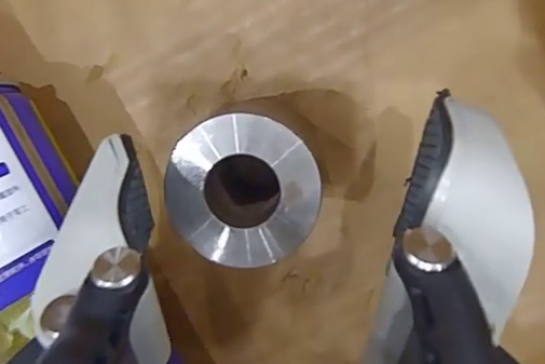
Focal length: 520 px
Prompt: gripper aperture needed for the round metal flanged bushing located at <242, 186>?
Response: It's about 3.7 cm across.

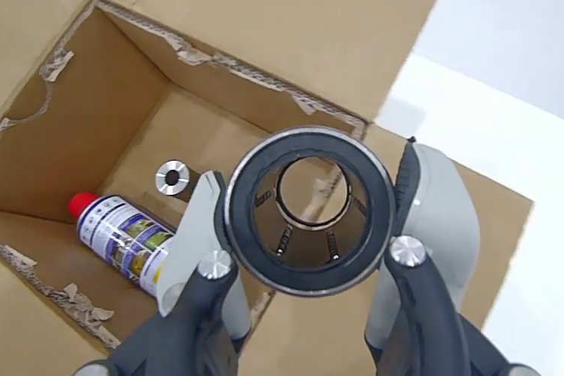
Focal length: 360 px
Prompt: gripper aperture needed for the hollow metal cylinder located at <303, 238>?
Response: It's about 4.9 cm across.

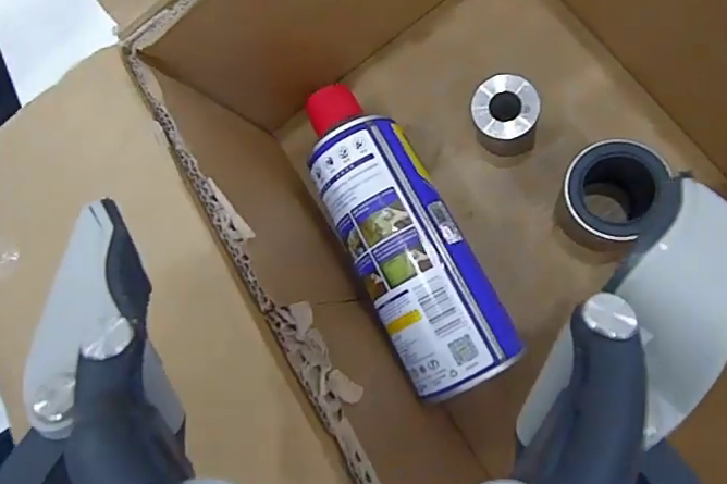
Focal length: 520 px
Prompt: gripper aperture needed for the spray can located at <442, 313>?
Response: It's about 5.9 cm across.

